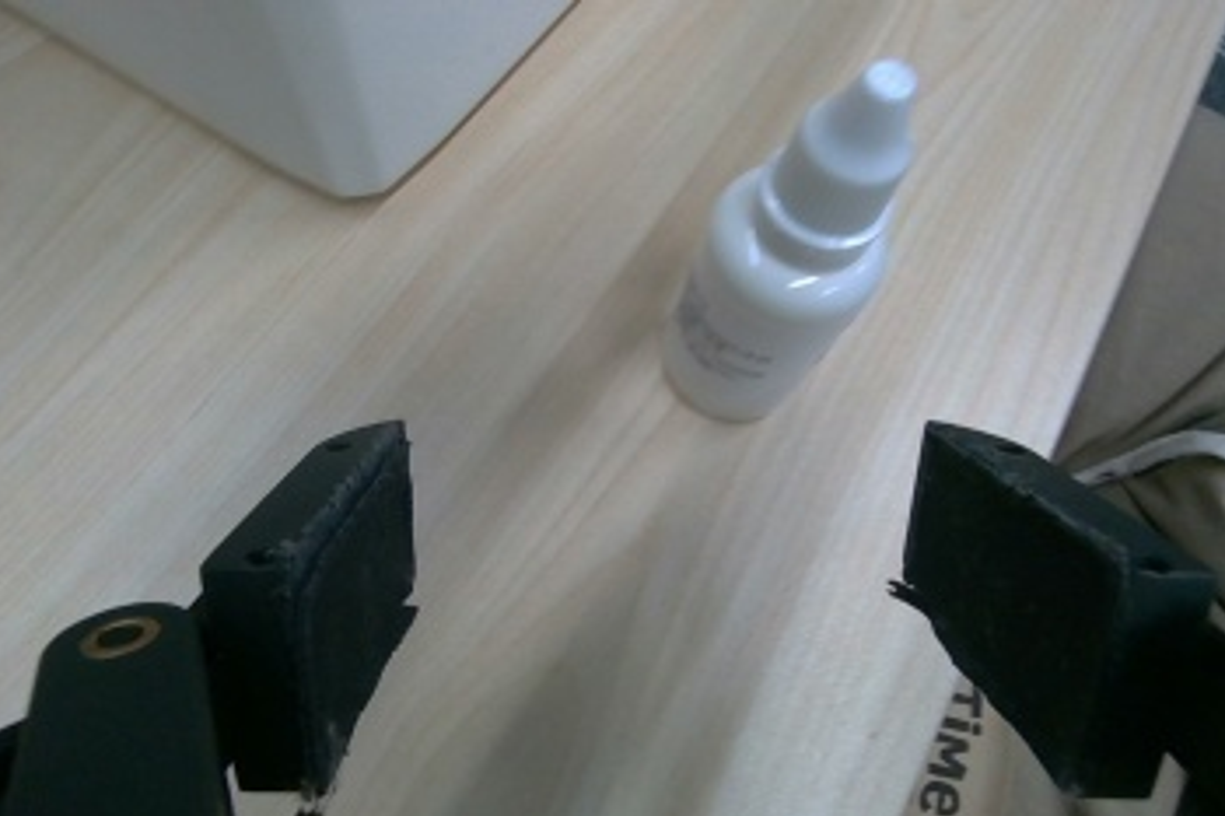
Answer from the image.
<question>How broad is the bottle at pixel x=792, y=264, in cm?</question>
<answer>2.9 cm</answer>
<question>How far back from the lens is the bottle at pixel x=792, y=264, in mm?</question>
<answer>119 mm</answer>
